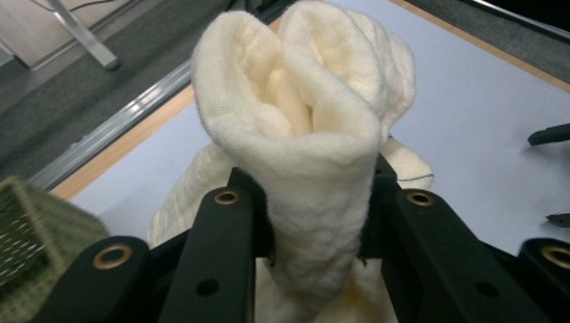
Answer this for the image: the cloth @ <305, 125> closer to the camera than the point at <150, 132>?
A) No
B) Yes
B
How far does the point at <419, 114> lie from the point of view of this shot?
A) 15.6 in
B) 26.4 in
A
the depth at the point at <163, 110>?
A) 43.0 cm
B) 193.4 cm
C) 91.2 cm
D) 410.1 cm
A
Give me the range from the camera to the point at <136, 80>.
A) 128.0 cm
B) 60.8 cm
A
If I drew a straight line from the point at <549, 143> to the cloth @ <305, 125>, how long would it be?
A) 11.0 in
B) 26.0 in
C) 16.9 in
C
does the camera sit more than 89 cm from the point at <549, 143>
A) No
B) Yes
A
